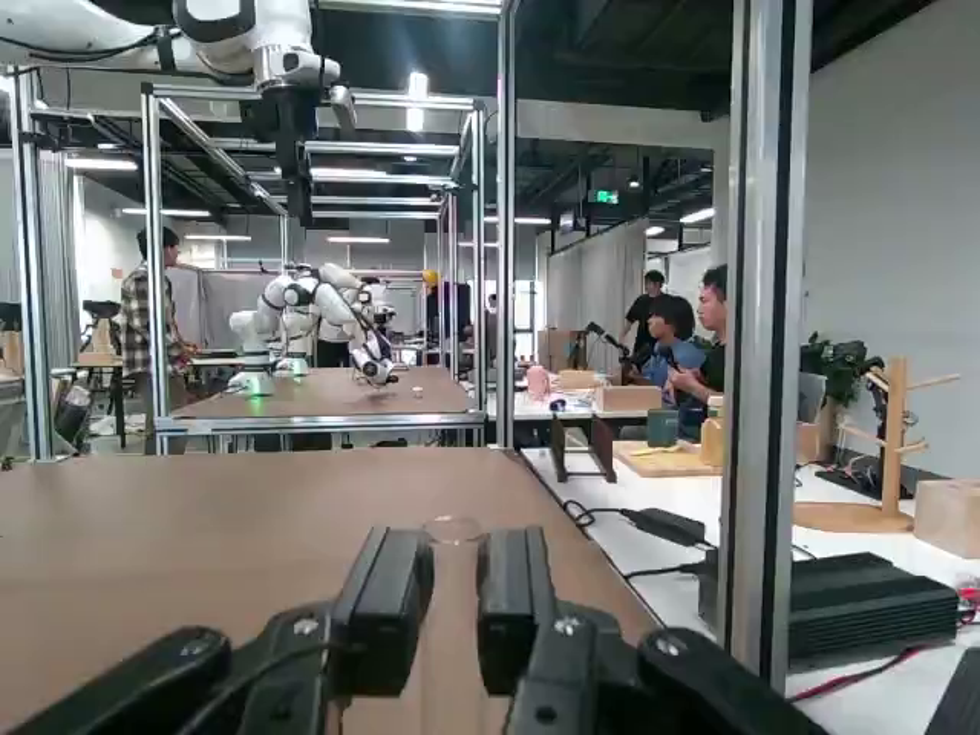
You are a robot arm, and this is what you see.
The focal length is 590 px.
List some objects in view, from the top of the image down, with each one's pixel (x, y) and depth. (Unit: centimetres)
cardboard box: [555, 346]; 636.6 cm
cardboard box: [568, 380]; 293.3 cm
cardboard box: [608, 398]; 249.0 cm
green cup: [662, 426]; 162.5 cm
wooden tray: [680, 463]; 143.0 cm
cardboard box: [947, 515]; 92.5 cm
wooden mug rack: [885, 516]; 104.8 cm
black power supply box: [856, 605]; 61.2 cm

